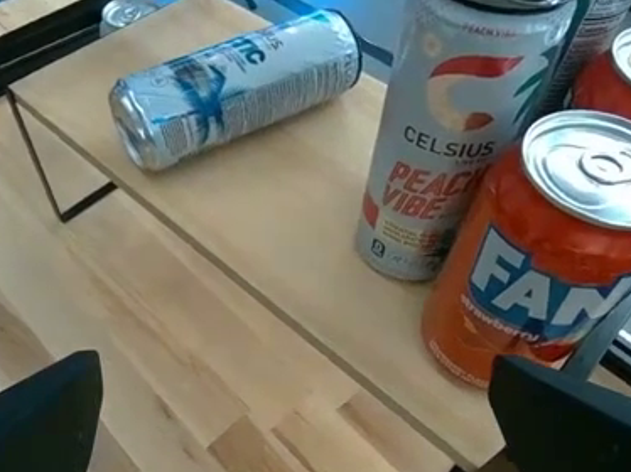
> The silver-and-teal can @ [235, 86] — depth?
I'd estimate 322mm.
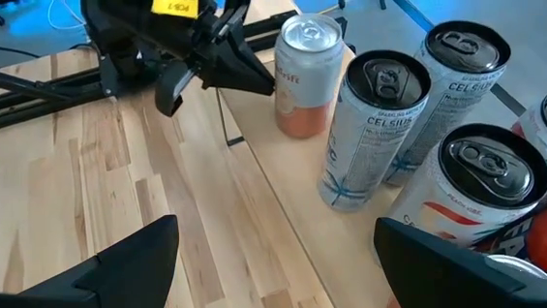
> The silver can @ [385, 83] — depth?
I'd estimate 203mm.
